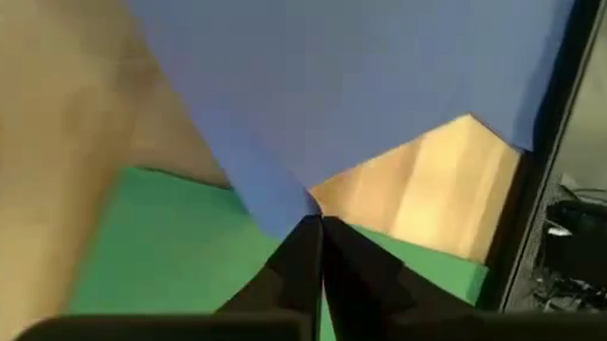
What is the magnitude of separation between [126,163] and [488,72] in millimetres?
242

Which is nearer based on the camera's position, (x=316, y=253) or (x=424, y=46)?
(x=316, y=253)

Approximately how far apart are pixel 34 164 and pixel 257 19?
0.308ft

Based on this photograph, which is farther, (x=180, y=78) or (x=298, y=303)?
(x=180, y=78)

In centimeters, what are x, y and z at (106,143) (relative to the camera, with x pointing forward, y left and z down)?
(12.6, 6.6, -0.9)

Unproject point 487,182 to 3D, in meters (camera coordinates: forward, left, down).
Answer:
(0.303, -0.142, 0.009)

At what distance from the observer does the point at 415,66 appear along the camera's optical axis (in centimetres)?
21.9

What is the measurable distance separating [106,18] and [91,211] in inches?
2.49

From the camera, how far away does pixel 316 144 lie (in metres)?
0.185

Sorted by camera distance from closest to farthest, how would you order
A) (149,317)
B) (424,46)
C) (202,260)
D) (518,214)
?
(149,317)
(202,260)
(424,46)
(518,214)

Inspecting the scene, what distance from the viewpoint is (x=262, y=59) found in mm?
156

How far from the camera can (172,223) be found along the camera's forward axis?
0.480 feet

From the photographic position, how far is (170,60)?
5.27 inches

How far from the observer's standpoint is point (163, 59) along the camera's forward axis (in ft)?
0.434

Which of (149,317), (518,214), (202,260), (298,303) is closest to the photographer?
(149,317)

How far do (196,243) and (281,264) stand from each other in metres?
0.089

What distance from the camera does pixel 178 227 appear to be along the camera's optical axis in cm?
14.8

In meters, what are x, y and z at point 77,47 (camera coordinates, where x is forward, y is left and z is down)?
(0.115, 0.070, -0.038)

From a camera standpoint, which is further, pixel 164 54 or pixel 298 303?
pixel 164 54

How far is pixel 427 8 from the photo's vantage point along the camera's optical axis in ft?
0.704

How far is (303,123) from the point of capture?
177mm

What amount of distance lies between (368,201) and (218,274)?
0.094m

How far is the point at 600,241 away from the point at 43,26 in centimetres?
292.2
